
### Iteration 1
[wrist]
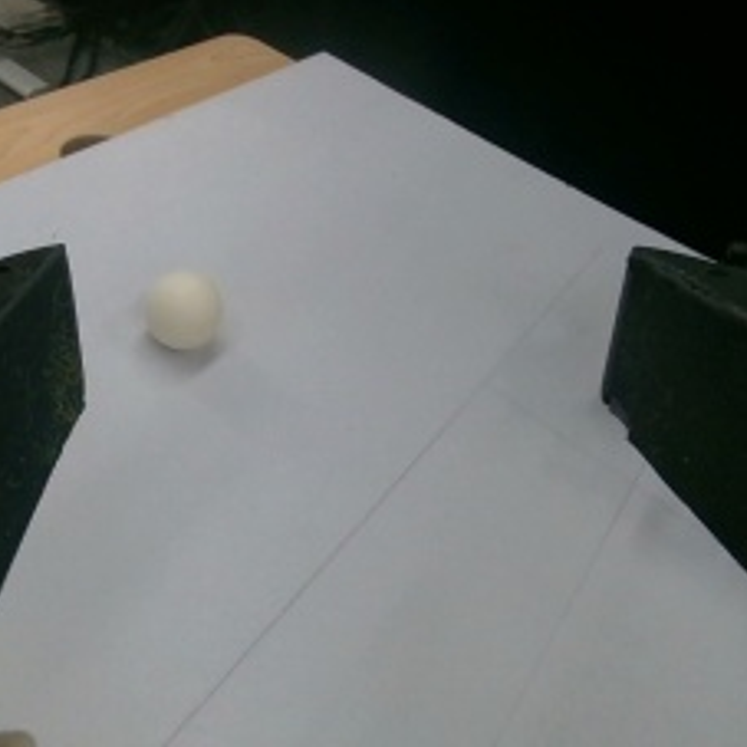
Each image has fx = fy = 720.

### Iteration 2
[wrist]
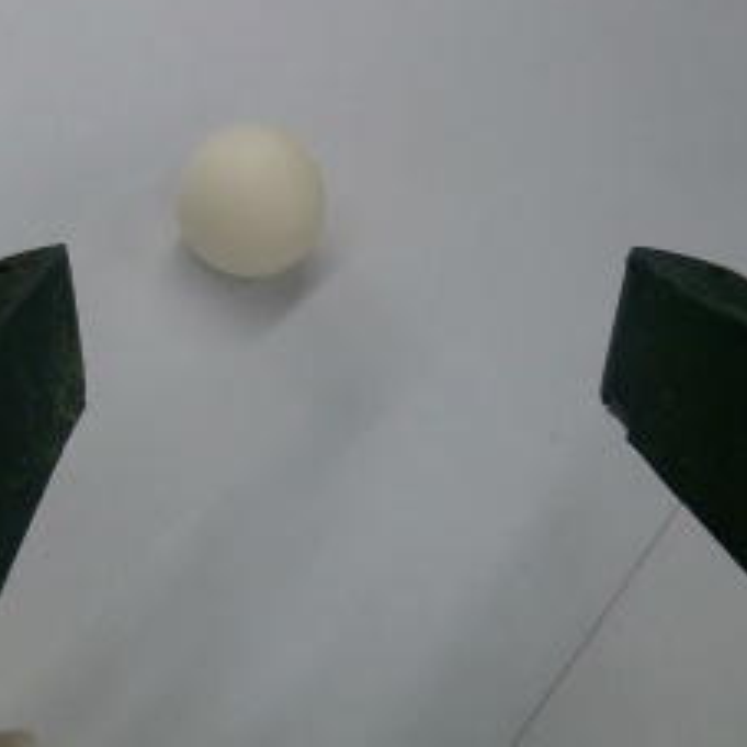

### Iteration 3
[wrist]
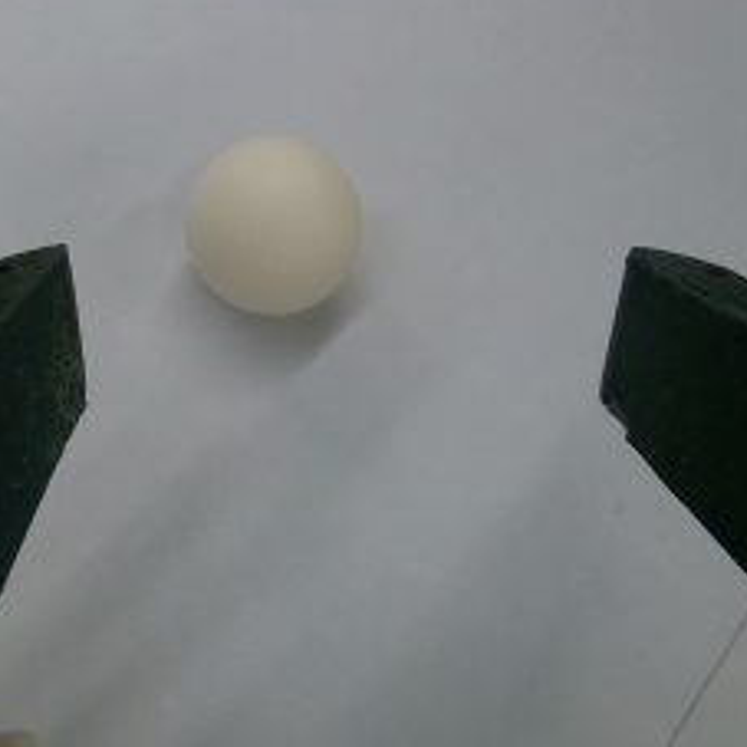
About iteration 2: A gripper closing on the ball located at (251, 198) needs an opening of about 0.038 m.
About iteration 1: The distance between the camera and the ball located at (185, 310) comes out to 0.348 m.
